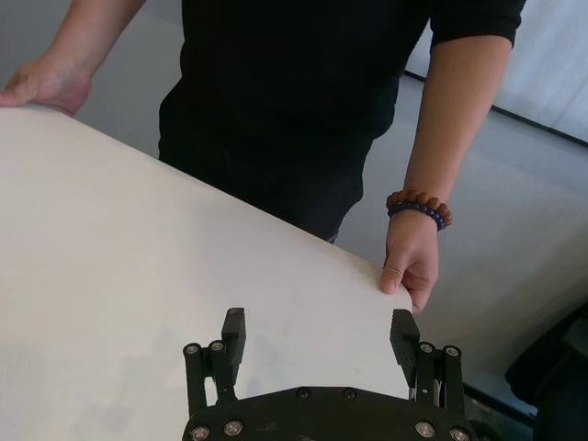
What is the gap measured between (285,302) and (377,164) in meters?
0.967

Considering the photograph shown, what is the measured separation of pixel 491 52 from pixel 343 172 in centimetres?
24.9

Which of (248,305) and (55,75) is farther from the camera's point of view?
(55,75)

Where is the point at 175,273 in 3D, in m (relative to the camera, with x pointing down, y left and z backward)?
(0.044, 0.104, -0.315)

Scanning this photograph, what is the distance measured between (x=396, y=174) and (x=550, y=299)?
669 millimetres

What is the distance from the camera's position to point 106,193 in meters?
0.383

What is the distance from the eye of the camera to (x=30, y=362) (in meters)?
0.210

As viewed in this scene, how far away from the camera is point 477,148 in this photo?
1.104 m

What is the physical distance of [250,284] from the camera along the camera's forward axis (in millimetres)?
337

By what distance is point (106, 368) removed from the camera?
0.222 m

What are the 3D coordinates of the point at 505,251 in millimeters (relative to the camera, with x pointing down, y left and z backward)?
(95, -703, -1194)

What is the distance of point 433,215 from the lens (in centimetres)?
40.1

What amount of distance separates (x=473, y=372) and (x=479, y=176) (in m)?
0.784

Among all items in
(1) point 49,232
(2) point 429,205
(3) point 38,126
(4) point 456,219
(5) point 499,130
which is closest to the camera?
(1) point 49,232

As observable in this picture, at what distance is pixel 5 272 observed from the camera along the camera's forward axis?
0.257m

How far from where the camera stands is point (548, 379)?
1.078m

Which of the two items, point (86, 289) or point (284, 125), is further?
point (284, 125)

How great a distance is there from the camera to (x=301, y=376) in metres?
0.267

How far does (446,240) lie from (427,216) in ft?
3.023

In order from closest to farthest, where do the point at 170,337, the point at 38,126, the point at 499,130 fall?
the point at 170,337, the point at 38,126, the point at 499,130

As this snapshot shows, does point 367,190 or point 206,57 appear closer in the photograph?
point 206,57

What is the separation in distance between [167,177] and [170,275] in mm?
186

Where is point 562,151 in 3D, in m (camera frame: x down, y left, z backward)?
(-0.207, -0.778, -1.038)
